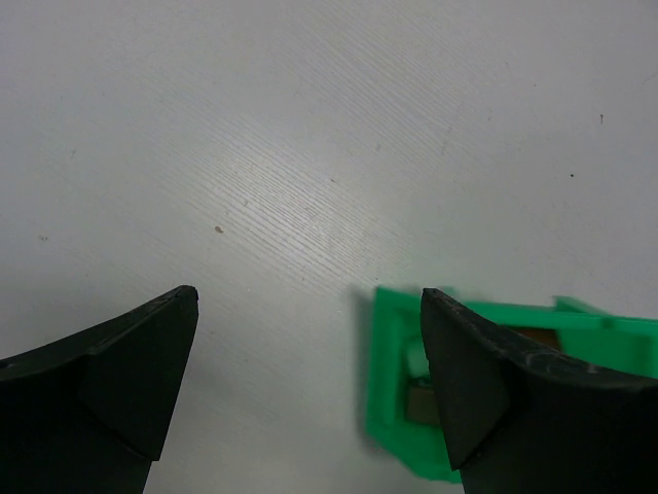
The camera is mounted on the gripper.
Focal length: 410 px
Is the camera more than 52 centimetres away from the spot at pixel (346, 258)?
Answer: No.
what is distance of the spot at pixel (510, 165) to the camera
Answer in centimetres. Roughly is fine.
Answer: Roughly 39 centimetres.
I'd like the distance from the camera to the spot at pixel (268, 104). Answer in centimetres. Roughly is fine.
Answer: Roughly 33 centimetres.
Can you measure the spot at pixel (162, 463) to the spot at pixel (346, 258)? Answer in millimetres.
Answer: Roughly 211 millimetres.
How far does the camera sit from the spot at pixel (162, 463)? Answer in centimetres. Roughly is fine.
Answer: Roughly 30 centimetres.
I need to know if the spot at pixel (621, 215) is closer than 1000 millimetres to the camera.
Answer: Yes.
